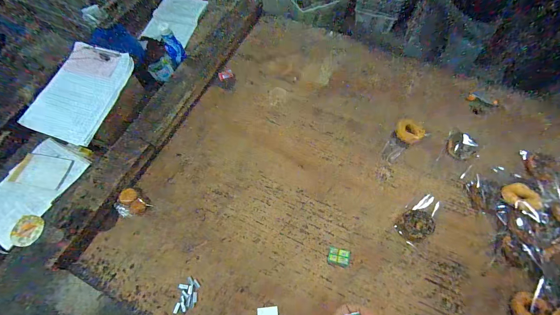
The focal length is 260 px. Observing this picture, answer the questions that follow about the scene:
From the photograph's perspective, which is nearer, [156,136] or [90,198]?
[90,198]

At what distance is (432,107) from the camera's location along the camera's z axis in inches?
37.20

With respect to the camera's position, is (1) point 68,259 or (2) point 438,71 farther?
(2) point 438,71

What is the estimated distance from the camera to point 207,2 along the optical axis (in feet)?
3.618

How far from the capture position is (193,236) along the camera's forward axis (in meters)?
0.742

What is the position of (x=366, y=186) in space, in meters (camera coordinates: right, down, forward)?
(0.263, 0.088, 0.797)

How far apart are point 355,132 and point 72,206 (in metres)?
0.851

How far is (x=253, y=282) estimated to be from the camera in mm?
690

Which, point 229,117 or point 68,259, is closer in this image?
point 68,259

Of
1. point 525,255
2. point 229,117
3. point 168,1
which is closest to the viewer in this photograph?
point 525,255

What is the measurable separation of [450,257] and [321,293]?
14.20 inches

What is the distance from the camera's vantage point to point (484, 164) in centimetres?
77.7

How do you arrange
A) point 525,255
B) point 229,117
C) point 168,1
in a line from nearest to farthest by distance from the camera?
1. point 525,255
2. point 229,117
3. point 168,1

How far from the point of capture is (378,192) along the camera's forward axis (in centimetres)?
78.7

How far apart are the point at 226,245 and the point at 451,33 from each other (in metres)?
1.034

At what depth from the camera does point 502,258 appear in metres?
0.678

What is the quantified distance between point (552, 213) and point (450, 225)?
0.839 ft

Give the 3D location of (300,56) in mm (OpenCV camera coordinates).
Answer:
(82, -409, 1056)

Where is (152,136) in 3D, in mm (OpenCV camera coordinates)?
(-406, -69, 834)

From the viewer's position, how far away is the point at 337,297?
2.198ft

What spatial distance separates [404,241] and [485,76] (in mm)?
662

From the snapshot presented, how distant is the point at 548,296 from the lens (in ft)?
2.030

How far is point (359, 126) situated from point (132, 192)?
74.6 cm
